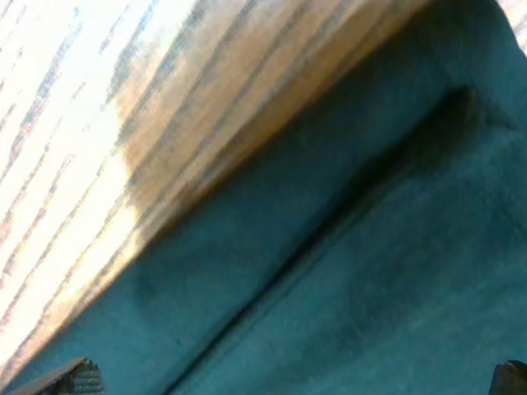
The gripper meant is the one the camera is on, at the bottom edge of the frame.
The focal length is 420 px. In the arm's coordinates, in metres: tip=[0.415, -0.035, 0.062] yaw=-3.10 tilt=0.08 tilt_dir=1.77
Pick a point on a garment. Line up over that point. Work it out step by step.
Garment: pixel (425, 245)
Where the gripper would land: (293, 234)
Gap right in the image: about 0.049 m
Gap up in the image: about -0.003 m
Image right, in the arm's axes = (cos(yaw), sin(yaw)) = (cos(-3.10), sin(-3.10)) = (-0.999, -0.042)
Image up, in the arm's axes = (-sin(yaw), cos(yaw)) = (0.042, -0.999)
Move = gap right * image right + gap up * image up = 0.049 * (-0.999, -0.042) + (-0.003) * (0.042, -0.999) = (-0.049, 0.001) m
Target = tip + move = (0.415, -0.035) + (-0.049, 0.001) = (0.366, -0.034) m
Distance to move = sqrt((-0.049)^2 + 0.001^2) = 0.049 m
Already lined up (within 0.02 m)? 0.049 >= 0.02, so no
